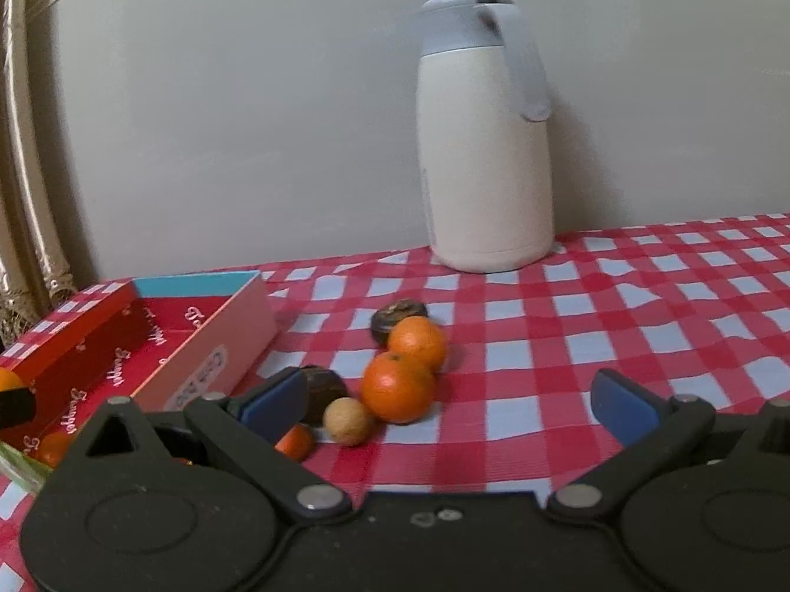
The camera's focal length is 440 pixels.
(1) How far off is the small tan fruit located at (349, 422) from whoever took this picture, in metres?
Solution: 0.217 metres
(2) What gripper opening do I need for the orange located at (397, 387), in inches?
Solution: 1.6 inches
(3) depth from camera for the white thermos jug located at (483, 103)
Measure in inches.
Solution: 14.1 inches
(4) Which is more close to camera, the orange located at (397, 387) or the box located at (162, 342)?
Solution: the orange
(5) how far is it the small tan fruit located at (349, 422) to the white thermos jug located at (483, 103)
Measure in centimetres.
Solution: 27.6 centimetres
